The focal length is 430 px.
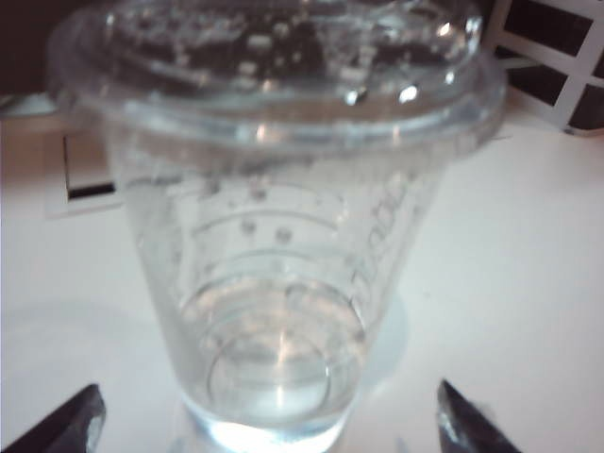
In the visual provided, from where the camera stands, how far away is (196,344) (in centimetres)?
20.6

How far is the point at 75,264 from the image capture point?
0.24 m

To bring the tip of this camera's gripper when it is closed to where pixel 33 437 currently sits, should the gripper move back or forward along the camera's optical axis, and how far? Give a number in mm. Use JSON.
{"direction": "back", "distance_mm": 18}

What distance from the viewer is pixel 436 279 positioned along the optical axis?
10.20 inches

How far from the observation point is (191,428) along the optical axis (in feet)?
0.57

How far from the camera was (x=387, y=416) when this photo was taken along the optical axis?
0.612ft

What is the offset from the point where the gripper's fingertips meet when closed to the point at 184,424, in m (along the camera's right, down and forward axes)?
(-0.042, 0.043, 0.082)

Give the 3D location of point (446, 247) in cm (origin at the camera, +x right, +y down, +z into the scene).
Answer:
(9.1, 1.3, 28.5)

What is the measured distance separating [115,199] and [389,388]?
21.6cm

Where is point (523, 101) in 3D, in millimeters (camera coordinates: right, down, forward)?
(234, -139, 473)

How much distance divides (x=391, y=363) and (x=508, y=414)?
55 millimetres

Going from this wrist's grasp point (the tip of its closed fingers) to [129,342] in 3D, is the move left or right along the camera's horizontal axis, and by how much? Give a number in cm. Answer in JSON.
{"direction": "left", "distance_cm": 7.7}

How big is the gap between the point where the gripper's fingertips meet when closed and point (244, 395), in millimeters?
101

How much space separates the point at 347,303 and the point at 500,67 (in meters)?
0.39

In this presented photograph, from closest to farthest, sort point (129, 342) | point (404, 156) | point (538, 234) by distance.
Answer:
point (129, 342) → point (538, 234) → point (404, 156)

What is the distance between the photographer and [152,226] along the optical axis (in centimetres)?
27.3

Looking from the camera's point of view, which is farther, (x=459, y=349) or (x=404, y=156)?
(x=404, y=156)

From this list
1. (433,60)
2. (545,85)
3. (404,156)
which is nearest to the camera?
(404,156)

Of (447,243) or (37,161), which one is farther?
(37,161)

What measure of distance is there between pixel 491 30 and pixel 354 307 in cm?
41.0

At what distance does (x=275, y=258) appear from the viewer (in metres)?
0.26

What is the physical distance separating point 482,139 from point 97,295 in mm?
364

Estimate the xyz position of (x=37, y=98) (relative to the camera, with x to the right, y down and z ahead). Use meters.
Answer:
(-0.246, -0.117, 0.388)

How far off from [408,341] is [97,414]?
0.526 feet

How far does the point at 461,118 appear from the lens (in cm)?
45.3

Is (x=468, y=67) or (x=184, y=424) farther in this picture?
(x=468, y=67)

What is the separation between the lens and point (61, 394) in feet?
0.60
